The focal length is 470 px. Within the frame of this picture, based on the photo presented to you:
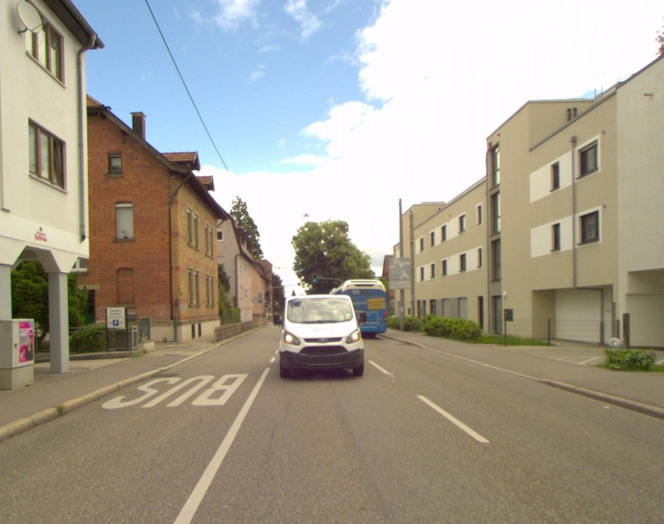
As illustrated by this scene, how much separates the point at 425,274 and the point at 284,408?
3894 centimetres

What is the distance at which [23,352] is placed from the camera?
356 inches

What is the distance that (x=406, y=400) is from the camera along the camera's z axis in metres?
8.38

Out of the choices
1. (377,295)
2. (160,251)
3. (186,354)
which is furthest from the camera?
(377,295)

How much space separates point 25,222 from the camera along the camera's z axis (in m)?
10.0

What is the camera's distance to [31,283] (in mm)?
15900

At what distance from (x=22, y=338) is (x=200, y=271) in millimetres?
18365

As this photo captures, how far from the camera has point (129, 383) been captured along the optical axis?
10352 millimetres

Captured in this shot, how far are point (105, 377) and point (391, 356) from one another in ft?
31.3

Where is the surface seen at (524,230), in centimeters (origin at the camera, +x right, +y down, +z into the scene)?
(1015, -153, 2599)

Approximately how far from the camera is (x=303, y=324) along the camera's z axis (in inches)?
443

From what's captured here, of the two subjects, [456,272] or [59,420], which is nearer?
[59,420]

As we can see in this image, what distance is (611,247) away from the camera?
19.0 metres

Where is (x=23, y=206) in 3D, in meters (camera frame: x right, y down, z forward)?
(-6.82, -1.20, 9.95)

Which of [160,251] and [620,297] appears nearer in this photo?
[620,297]

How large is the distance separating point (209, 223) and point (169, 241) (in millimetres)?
7820

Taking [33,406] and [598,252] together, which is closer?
[33,406]

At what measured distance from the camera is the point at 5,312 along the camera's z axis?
360 inches

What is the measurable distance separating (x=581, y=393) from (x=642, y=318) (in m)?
10.9

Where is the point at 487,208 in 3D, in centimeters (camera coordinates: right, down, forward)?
(976, -321, 3114)

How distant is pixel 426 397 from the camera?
29.2 ft

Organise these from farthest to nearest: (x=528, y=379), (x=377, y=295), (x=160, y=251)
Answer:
(x=377, y=295)
(x=160, y=251)
(x=528, y=379)

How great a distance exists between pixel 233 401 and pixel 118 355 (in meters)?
9.22
